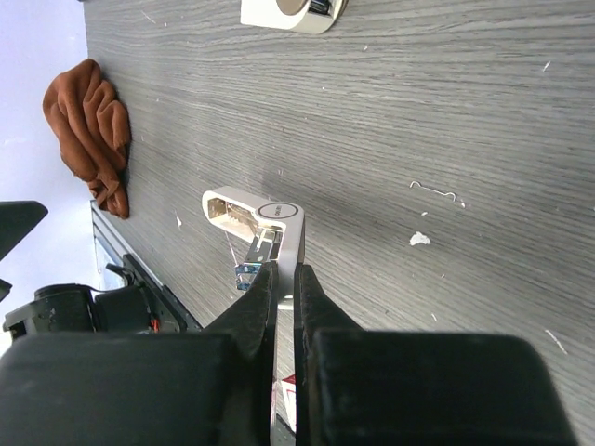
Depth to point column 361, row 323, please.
Roughly 210 mm.
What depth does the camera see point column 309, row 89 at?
Roughly 209 mm.
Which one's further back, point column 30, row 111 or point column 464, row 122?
Point column 30, row 111.
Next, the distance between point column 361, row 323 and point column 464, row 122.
Roughly 120 mm.
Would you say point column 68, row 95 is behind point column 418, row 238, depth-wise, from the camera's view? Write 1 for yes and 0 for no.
1
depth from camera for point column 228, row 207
Roughly 225 mm.
